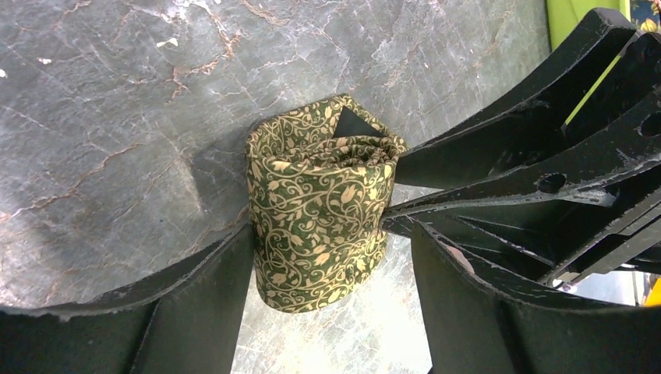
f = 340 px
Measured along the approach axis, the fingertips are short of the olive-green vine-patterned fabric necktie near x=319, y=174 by 0.6 cm.
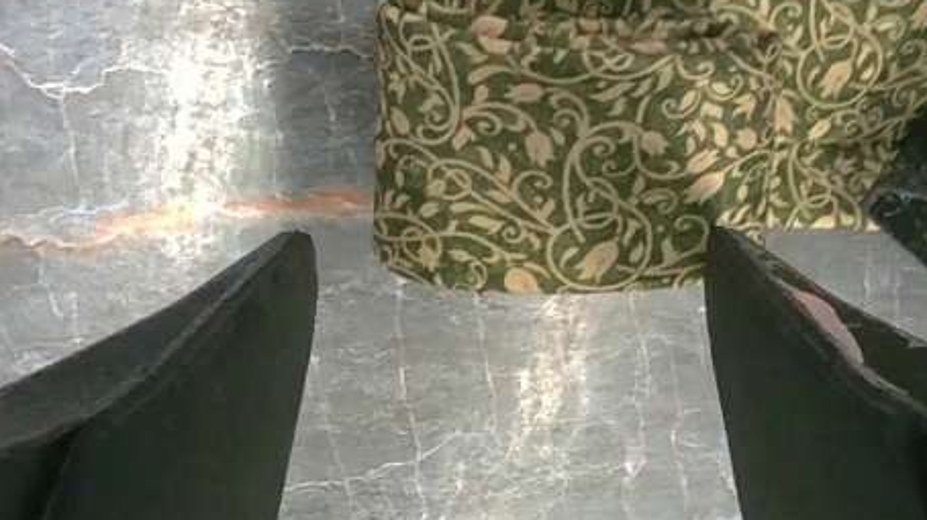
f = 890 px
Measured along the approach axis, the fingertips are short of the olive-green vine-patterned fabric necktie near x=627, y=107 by 1.8 cm.
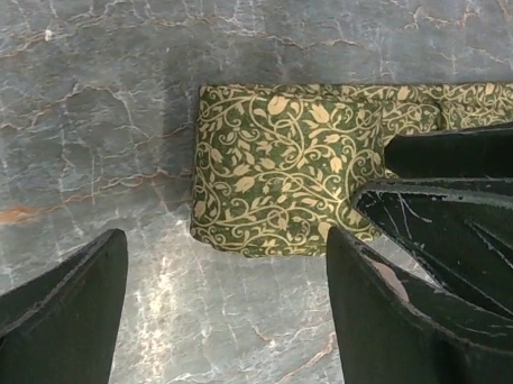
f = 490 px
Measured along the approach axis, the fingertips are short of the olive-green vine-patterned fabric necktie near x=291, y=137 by 3.4 cm.
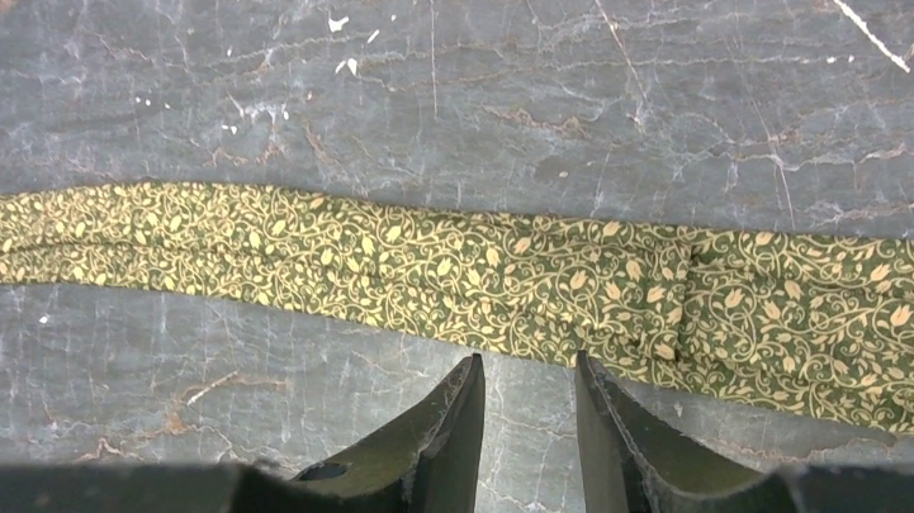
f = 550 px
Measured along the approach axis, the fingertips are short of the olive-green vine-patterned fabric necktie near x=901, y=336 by 3.3 cm.
